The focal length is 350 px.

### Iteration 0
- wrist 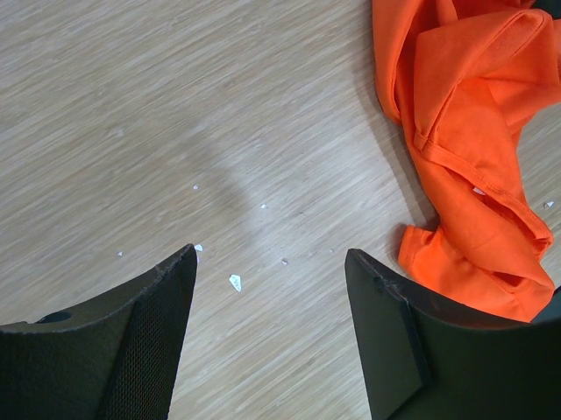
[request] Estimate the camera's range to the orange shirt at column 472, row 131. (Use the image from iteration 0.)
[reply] Roughly 11.9 in
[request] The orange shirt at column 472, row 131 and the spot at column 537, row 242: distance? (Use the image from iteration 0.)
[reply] Roughly 5.5 in

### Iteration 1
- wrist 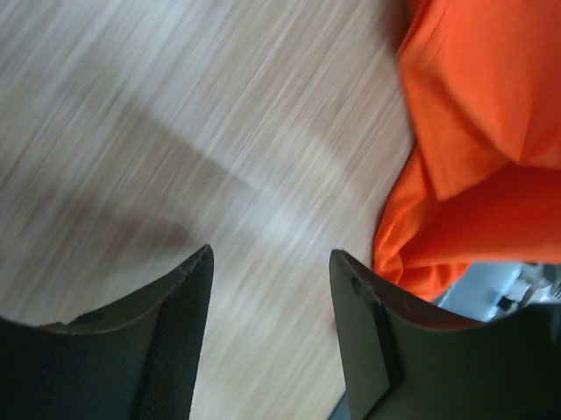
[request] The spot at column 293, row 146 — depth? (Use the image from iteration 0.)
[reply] Roughly 11.9 in
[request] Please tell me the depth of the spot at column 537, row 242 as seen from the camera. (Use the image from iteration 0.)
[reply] Roughly 13.3 in
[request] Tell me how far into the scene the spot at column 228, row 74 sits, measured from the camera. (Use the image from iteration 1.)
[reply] Roughly 5.0 in
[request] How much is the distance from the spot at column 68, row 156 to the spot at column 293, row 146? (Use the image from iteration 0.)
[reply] Roughly 7.1 in
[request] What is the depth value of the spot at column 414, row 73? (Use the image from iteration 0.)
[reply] Roughly 11.0 in
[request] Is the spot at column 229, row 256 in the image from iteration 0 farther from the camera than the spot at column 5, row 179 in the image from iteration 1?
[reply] Yes
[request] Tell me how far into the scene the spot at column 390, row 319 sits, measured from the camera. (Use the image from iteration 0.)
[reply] Roughly 3.7 in
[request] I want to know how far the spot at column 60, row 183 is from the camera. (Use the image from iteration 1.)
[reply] Roughly 4.1 in
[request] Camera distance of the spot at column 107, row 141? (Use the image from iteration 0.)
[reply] Roughly 10.5 in
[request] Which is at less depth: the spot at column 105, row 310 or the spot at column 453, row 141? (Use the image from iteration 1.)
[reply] The spot at column 105, row 310
